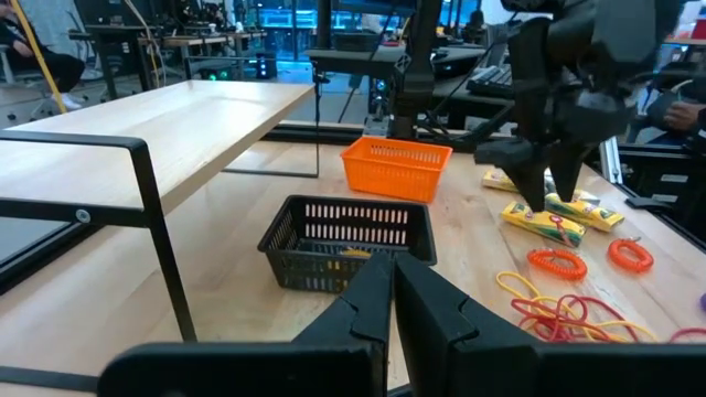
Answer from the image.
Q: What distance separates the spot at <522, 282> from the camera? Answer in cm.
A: Roughly 36.8 cm.
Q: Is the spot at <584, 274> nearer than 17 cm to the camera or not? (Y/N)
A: N.
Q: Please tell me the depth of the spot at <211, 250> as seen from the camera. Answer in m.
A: Roughly 0.405 m.
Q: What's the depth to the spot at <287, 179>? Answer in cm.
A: Roughly 59.4 cm.
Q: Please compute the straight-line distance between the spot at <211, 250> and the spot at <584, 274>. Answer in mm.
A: Roughly 408 mm.
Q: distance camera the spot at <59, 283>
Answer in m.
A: Roughly 0.347 m.
